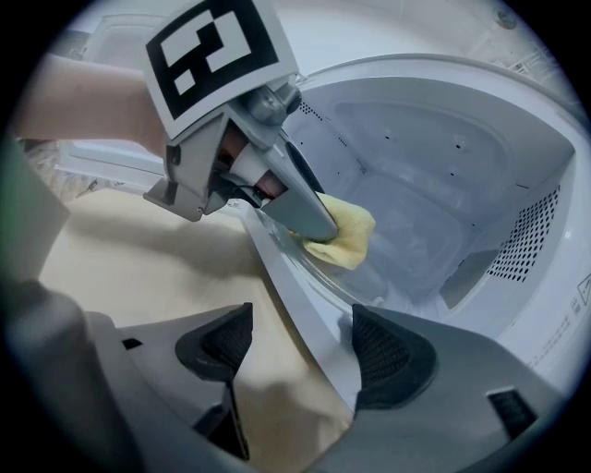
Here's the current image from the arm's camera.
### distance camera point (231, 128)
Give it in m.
0.074 m

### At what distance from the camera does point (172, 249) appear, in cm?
11.9 cm

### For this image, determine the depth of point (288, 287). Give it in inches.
4.5 in

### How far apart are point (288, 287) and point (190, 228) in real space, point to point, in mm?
149 mm

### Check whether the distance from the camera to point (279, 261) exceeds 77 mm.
yes

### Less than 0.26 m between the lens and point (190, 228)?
yes

